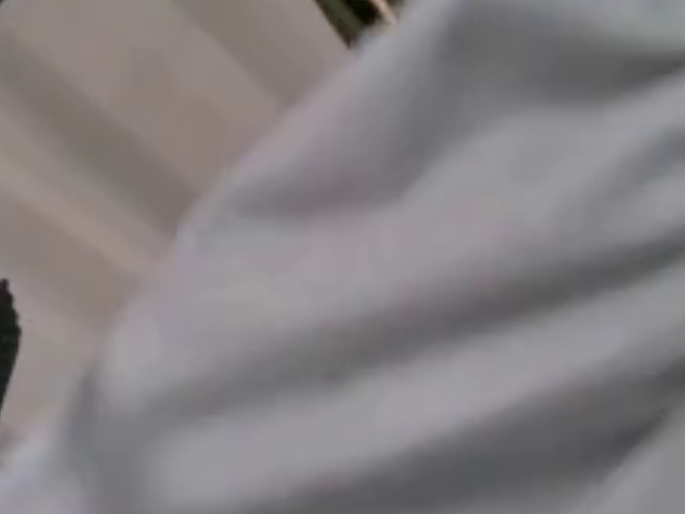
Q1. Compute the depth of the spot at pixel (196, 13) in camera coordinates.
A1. Its depth is about 123.5 cm.

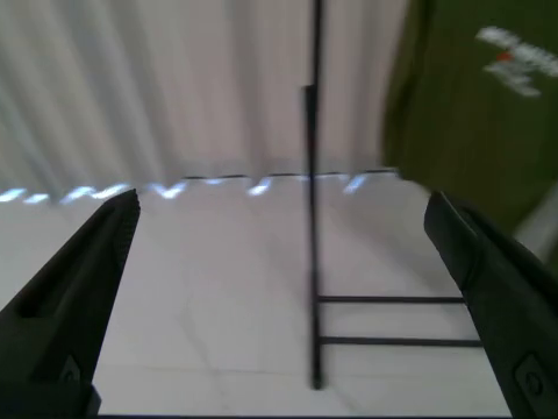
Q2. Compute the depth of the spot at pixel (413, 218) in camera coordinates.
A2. Its depth is about 149.4 cm.

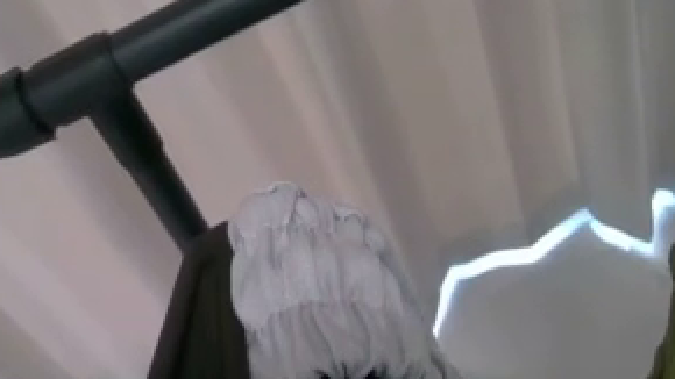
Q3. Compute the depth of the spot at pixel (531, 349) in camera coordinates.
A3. Its depth is about 146.5 cm.

